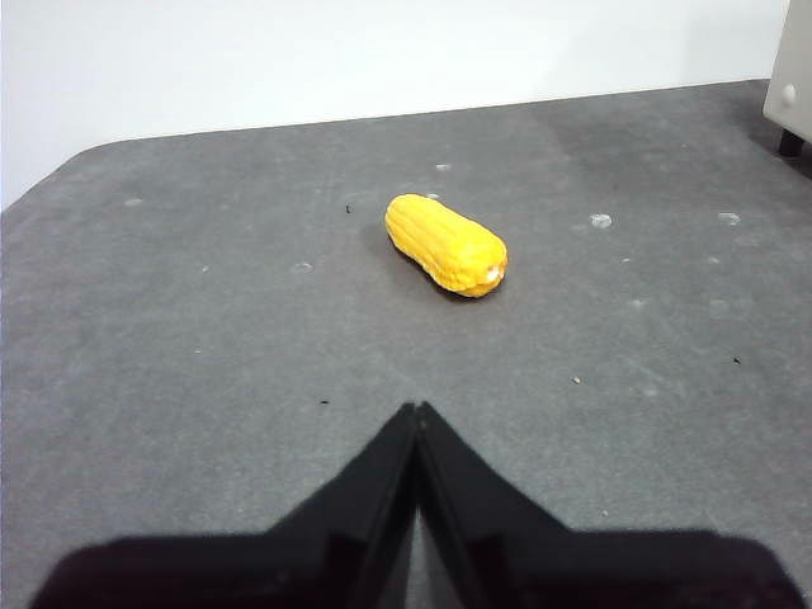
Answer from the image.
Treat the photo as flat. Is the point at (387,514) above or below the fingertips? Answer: below
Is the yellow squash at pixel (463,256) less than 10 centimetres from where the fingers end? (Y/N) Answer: N
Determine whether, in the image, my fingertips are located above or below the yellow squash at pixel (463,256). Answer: below
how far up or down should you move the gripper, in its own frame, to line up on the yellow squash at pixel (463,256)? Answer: down by 2.4 centimetres
